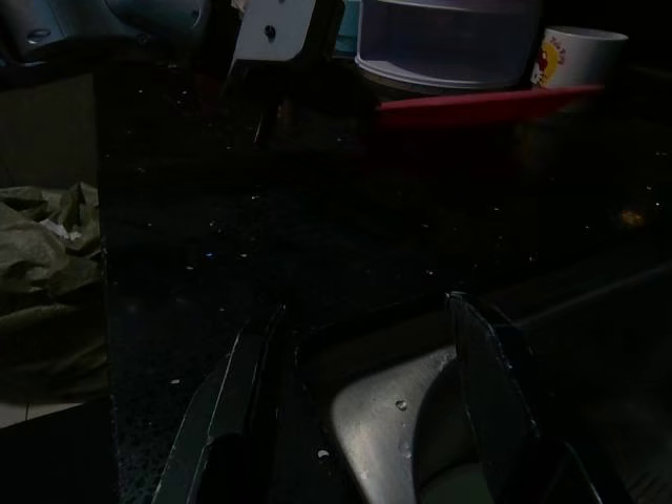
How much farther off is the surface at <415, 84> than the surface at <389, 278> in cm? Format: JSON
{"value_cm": 32.1}
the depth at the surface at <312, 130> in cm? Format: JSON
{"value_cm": 38.1}
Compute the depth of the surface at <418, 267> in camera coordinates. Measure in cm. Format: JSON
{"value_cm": 22.4}
